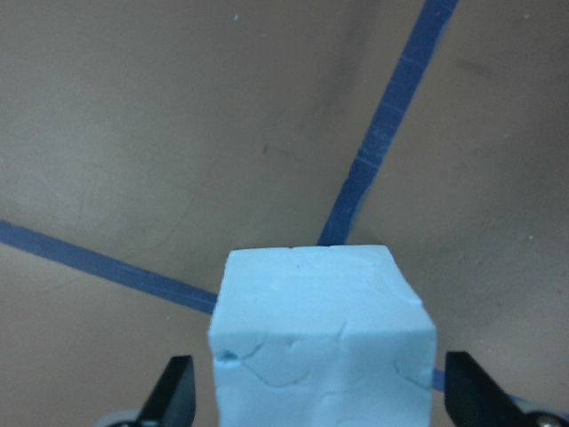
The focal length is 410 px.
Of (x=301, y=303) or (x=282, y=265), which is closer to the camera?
(x=301, y=303)

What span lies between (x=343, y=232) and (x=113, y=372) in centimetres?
11.7

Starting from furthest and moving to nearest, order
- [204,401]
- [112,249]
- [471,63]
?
[204,401]
[112,249]
[471,63]

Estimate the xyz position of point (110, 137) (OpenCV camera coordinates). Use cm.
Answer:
(-6.3, -2.7, 14.9)

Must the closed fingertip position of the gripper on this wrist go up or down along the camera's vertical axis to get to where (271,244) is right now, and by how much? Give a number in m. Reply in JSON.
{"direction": "up", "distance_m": 0.046}

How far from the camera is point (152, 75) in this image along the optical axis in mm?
142

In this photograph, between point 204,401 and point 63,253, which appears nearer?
point 63,253

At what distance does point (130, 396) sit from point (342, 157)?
140mm

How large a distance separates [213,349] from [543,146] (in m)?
0.132

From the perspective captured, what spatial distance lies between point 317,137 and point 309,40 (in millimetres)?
32

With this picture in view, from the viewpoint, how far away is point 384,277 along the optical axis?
0.439 feet

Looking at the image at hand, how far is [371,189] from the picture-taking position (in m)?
0.154

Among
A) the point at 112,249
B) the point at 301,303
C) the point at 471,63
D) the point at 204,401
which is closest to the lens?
the point at 301,303

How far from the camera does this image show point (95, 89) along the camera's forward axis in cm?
14.3

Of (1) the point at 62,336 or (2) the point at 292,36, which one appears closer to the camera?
(2) the point at 292,36

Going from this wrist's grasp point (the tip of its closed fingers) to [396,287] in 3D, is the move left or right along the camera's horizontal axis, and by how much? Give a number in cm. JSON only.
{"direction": "right", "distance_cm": 2.2}

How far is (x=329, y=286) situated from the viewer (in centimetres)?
12.9

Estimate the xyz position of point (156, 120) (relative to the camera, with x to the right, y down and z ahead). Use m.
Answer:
(-0.046, -0.033, 0.147)

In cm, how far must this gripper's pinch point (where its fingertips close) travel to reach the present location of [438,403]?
6.7

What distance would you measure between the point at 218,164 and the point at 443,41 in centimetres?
8.8

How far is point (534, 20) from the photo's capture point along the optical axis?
0.135 metres

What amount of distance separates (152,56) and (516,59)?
0.123m

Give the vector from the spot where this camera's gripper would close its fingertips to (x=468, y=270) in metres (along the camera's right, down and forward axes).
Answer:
(0.060, -0.035, 0.003)

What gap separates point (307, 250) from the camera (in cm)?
15.7

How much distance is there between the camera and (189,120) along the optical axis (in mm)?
146

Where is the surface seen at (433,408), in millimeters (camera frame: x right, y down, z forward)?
(66, 88, 185)

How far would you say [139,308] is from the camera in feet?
0.558
